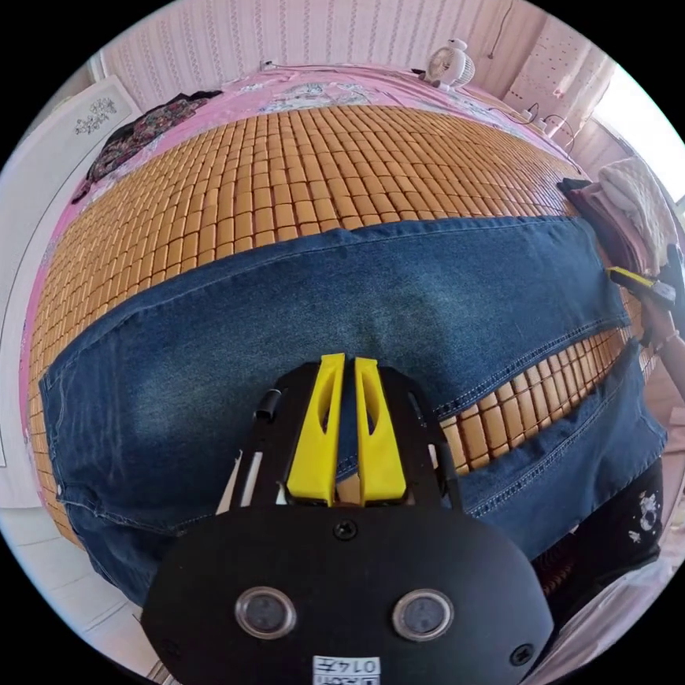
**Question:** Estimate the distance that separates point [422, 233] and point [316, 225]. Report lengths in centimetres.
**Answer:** approx. 10.8 centimetres

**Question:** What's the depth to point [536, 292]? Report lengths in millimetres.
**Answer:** approx. 191 millimetres

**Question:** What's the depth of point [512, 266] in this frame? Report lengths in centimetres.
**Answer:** approx. 19.9 centimetres

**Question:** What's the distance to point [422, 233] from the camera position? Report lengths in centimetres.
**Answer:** approx. 20.1 centimetres

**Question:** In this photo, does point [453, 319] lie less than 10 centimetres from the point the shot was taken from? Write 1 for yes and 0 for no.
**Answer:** 0

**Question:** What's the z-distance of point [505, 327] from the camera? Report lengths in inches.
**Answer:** approx. 6.9 inches

